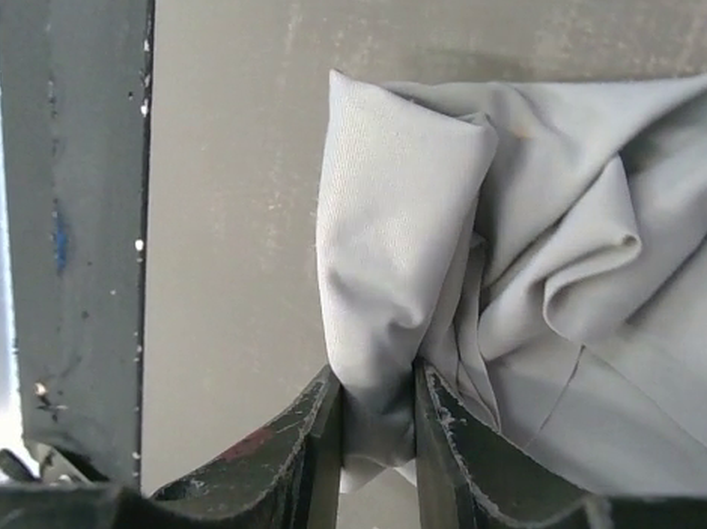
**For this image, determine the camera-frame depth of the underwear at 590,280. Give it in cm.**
Roughly 10.9 cm.

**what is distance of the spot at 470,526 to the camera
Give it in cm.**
Estimated at 6.3 cm.

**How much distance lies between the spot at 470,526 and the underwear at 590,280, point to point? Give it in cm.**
Somewhere around 6.2 cm.

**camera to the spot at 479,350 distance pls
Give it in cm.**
Roughly 13.4 cm.

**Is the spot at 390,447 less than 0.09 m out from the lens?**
No.

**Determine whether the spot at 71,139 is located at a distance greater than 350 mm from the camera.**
No.

